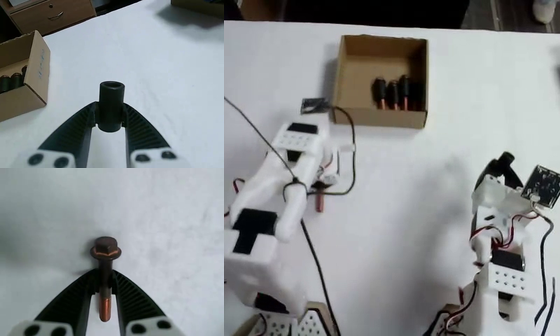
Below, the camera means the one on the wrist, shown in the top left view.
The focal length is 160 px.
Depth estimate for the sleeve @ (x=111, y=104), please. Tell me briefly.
The z-distance from the camera to the sleeve @ (x=111, y=104) is 12.5 centimeters.
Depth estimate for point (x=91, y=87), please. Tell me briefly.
The z-distance from the camera to point (x=91, y=87) is 25.0 centimeters.
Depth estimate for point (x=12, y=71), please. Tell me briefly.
The z-distance from the camera to point (x=12, y=71) is 32.5 centimeters.
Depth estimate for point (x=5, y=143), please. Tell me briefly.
The z-distance from the camera to point (x=5, y=143) is 21.7 centimeters.
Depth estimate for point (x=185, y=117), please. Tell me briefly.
The z-distance from the camera to point (x=185, y=117) is 18.5 centimeters.
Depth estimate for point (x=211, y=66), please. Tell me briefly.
The z-distance from the camera to point (x=211, y=66) is 22.3 centimeters.
